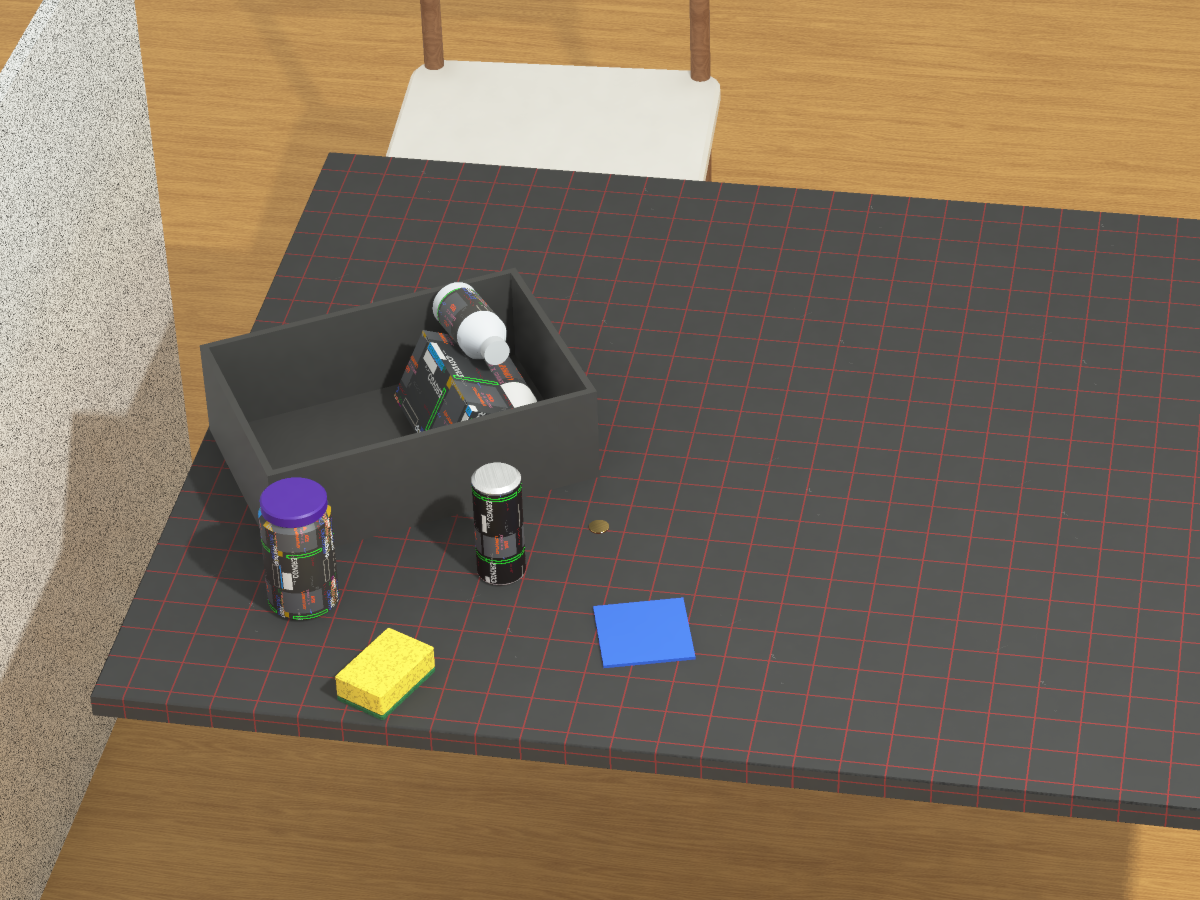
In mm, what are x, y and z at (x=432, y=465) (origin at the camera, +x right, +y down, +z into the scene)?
(-184, 17, 3935)

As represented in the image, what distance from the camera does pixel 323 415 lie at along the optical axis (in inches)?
162.79

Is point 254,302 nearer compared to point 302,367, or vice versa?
point 302,367

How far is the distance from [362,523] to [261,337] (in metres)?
0.270

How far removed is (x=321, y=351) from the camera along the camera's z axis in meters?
4.109

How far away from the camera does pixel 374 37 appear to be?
19.830 ft

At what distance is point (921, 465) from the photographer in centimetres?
403.4

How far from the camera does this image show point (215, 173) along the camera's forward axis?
5.730m

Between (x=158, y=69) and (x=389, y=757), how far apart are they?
1.760m

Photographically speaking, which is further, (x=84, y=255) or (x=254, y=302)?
(x=254, y=302)

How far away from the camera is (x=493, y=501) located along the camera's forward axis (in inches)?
150.13

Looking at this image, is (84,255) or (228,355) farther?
(84,255)

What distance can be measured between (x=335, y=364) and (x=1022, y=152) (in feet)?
6.223

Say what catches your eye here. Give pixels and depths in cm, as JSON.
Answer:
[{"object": "can", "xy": [498, 523], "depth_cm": 383.2}, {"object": "sponge", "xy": [385, 673], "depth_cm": 372.9}]

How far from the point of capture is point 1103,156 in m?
5.694

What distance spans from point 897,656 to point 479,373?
601mm

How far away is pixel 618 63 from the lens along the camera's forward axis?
5.957m

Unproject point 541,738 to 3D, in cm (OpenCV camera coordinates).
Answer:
(-6.0, 29.7, 369.5)
